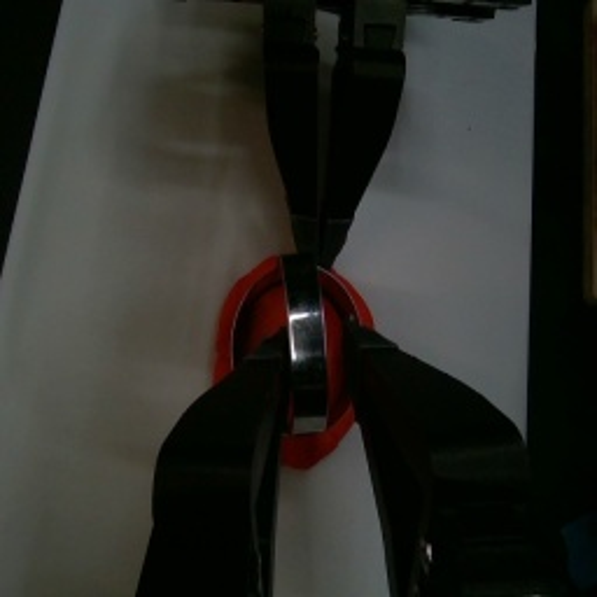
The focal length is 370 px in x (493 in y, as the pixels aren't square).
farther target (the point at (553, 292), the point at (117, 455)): The point at (553, 292)
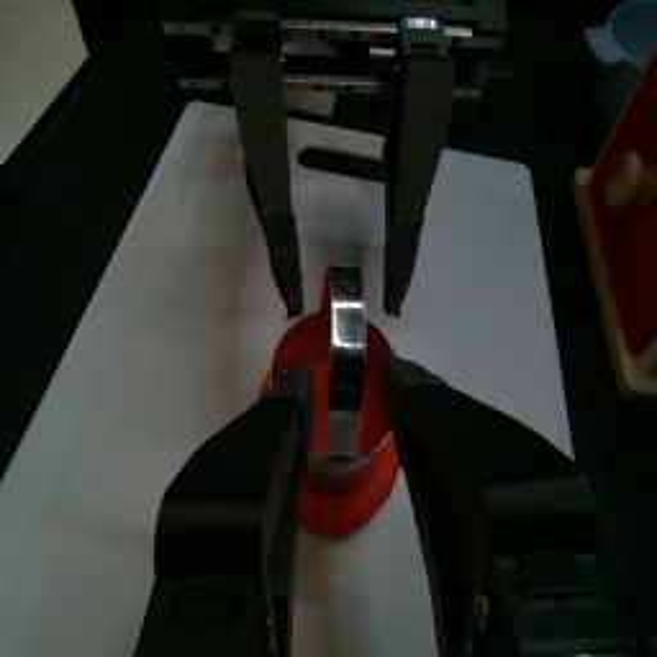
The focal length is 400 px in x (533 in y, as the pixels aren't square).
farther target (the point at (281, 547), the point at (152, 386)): The point at (152, 386)
